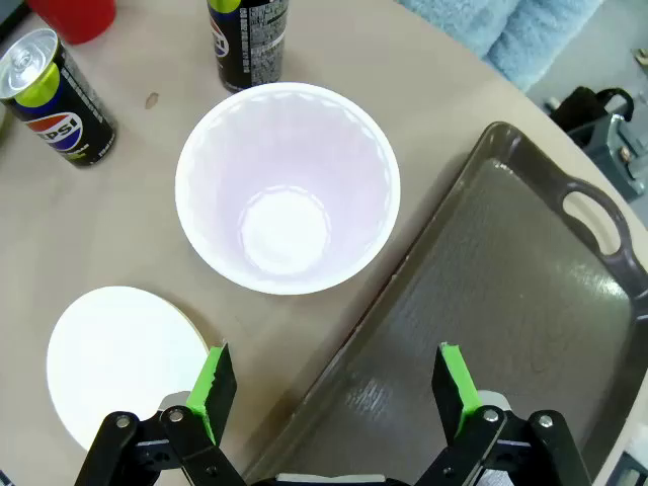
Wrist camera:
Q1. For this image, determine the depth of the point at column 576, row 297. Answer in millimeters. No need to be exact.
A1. It's 275 millimeters away.

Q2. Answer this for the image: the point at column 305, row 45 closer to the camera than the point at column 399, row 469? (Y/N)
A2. N

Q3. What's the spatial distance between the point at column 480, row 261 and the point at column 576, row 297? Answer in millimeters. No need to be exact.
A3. Roughly 109 millimeters in a straight line.

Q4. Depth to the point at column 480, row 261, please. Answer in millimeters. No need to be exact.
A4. 268 millimeters, roughly.

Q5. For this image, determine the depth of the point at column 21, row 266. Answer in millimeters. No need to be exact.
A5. 224 millimeters.

